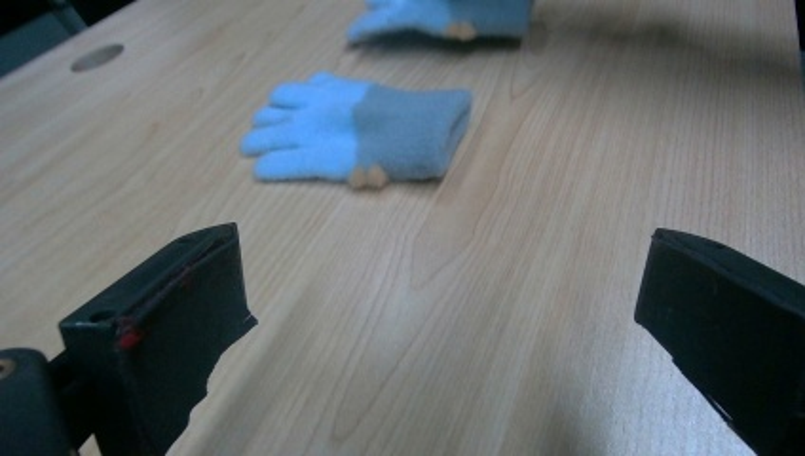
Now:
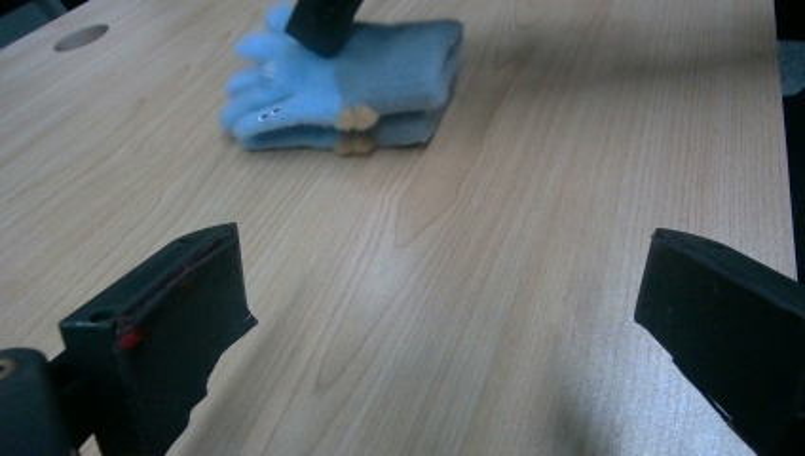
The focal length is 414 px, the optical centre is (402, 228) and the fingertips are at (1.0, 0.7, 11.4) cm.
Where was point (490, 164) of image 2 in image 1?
[507, 201]
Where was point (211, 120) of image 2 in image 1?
[225, 147]
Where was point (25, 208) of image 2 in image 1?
[42, 235]
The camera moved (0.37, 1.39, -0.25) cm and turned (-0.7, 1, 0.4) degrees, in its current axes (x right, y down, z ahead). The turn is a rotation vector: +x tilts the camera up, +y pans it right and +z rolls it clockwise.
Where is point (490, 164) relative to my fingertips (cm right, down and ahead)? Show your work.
Same point in image 1: (507, 201)
Lens distortion: small
Corrected for the turn = (507, 201) rotated by (0.7, -1, -0.4) degrees = (499, 195)
Disparity in y = 195 - 164 = 31 px
Pixels from centre = 195 - 228 = -33 px
Depth = (focal length * move down - pixels from centre * move ahead) / disparity = (414 * 1.39 - (-33) * (-0.25)) / 31 = (575.46 - 8.25) / 31 = 567.21 / 31 = 18.3 cm
Right of the camera = (x - centre x) * depth / focal length = (490 - 402) * 18.3 / 414 = 3.9 cm
Down from the camera = (y - centre y) * depth / focal length = (164 - 228) * 18.3 / 414 = -2.8 cm
Offset = (right, down, depth) - fingertips = (3.9, -2.8, 18.3) - (1.0, 0.7, 11.4) = (2.9, -3.5, 6.9) cm
Would the fingertips close on that exact spot? no
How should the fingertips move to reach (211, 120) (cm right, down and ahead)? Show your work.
Same point in image 1: (225, 147)
Lens distortion: small
Corrected for the turn = (225, 147) rotated by (0.7, -1, -0.4) degrees = (215, 142)
Disparity in y = 142 - 120 = 22 px
Pixels from centre = 142 - 228 = -86 px
Depth = (focal length * move down - pixels from centre * move ahead) / disparity = (414 * 1.39 - (-86) * (-0.25)) / 22 = (575.46 - 21.5) / 22 = 553.96 / 22 = 25.2 cm
Right of the camera = (x - centre x) * depth / focal length = (211 - 402) * 25.2 / 414 = -11.6 cm
Down from the camera = (y - centre y) * depth / focal length = (120 - 228) * 25.2 / 414 = -6.6 cm
Offset = (right, down, depth) - fingertips = (-11.6, -6.6, 25.2) - (1.0, 0.7, 11.4) = (-12.6, -7.3, 13.8) cm
Would the fingertips close on that exact spot? no
